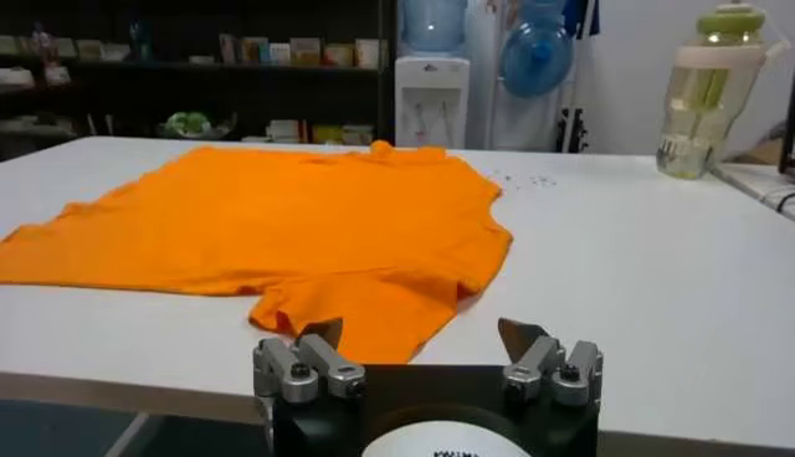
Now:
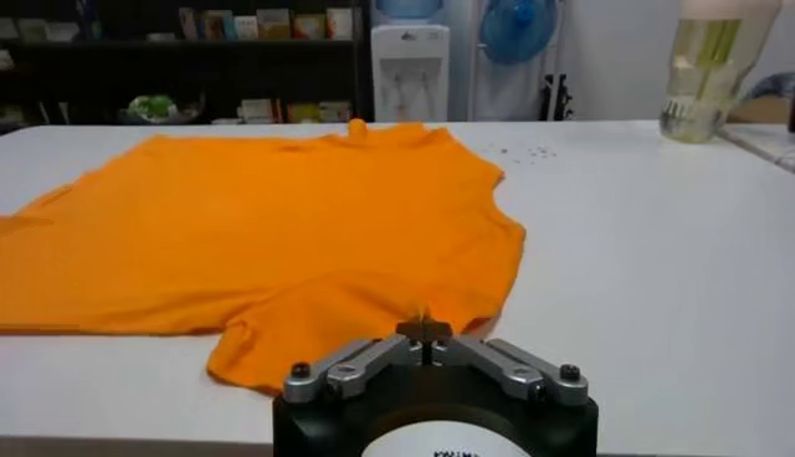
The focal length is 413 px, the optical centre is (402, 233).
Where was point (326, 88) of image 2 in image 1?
[350, 113]
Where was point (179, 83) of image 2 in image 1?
[214, 102]
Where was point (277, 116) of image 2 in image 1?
[303, 136]
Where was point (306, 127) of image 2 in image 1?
[331, 146]
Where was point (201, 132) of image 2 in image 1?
[241, 145]
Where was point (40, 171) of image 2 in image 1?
[98, 176]
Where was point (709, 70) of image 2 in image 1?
[701, 113]
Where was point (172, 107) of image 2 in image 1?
[206, 124]
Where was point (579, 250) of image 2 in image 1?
[565, 266]
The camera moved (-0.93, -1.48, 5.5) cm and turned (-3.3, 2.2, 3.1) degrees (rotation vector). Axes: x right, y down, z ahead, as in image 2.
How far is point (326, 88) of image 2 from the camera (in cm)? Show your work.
In image 1: (350, 113)
Lens distortion: small
Without the rotation = (350, 113) rotated by (3.3, -2.2, -3.1) degrees = (325, 89)
Disparity in x = 325 - 326 = -1 px, too small to triangulate
Estimated depth ≈ 196.4 cm
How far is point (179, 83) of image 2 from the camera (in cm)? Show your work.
In image 1: (214, 102)
Lens distortion: small
Without the rotation = (214, 102) rotated by (3.3, -2.2, -3.1) degrees = (183, 84)
Disparity in x = 183 - 179 = 4 px, too small to triangulate
Estimated depth ≈ 198.9 cm
